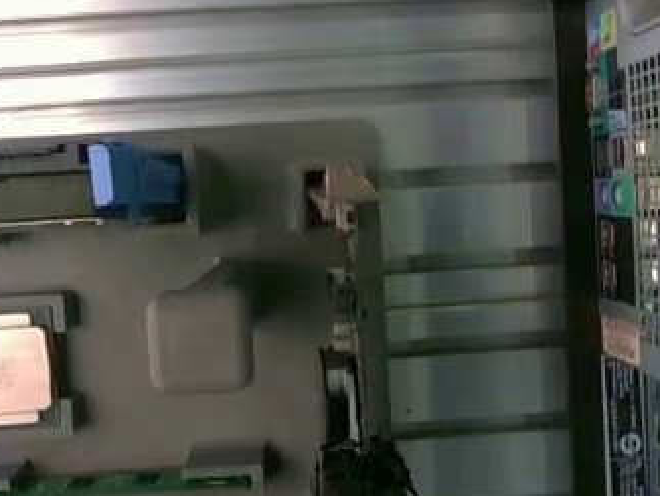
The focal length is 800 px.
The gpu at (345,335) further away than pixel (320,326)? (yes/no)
No

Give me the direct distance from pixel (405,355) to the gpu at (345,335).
About 86 mm

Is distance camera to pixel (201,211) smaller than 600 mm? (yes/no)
Yes

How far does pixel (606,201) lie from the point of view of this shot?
About 347 mm

